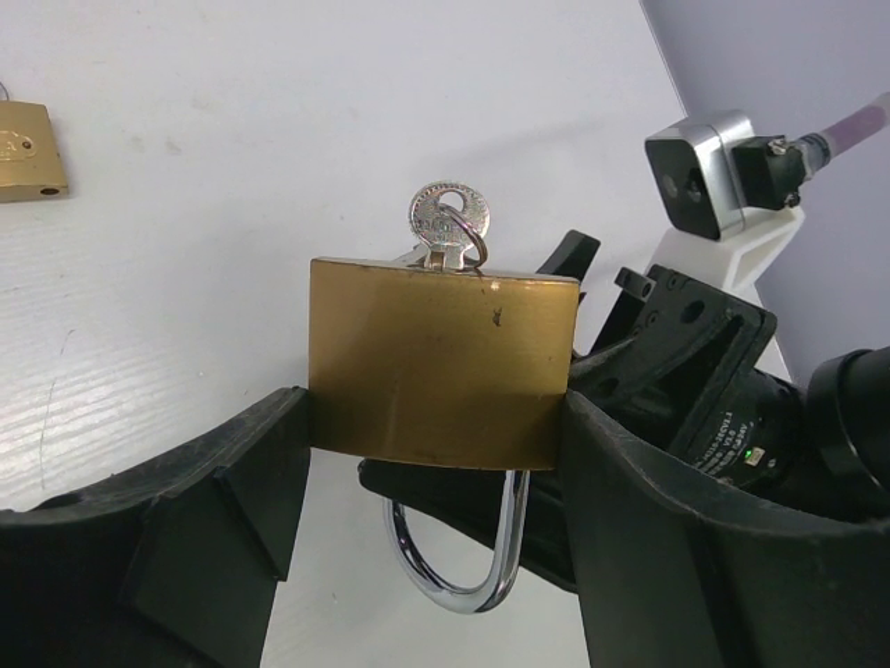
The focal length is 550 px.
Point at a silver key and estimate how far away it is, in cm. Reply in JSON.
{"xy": [434, 226], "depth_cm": 14.1}
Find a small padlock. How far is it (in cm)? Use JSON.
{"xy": [440, 358], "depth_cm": 13.2}
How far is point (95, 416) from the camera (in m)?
0.239
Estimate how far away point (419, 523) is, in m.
0.308
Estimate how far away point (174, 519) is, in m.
0.074
